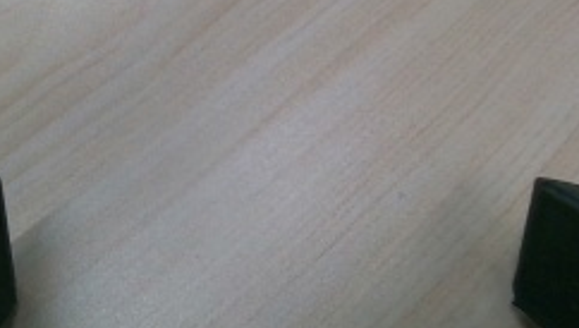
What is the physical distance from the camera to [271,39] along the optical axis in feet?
0.425

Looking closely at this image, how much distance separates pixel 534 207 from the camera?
8.5cm

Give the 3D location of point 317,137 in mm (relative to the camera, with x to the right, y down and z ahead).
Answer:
(6, -6, 119)

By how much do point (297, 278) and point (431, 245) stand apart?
0.094 feet

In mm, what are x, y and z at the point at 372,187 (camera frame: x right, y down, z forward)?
(17, 5, 115)

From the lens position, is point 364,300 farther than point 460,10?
No

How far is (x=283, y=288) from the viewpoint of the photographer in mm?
103

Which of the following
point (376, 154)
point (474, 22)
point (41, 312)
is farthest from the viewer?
point (474, 22)

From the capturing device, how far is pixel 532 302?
10.3cm

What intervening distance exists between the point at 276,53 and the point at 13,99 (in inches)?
2.50

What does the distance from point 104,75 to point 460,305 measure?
92 millimetres

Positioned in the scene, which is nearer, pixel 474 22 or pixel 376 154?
pixel 376 154

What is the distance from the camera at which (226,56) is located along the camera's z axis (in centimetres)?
12.5

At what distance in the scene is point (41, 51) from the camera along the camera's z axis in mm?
119

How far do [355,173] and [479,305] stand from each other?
35 millimetres

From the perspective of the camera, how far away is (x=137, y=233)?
0.339ft

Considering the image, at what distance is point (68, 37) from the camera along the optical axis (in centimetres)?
12.2

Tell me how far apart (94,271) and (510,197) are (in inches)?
3.50

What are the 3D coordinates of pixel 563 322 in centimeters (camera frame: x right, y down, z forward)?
(3.8, 2.3, 8.0)

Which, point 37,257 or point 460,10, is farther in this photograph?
point 460,10

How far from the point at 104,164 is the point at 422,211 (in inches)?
2.71

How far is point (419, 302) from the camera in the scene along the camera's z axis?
106 millimetres

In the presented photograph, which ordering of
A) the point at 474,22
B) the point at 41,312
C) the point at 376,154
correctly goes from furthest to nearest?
the point at 474,22 > the point at 376,154 > the point at 41,312
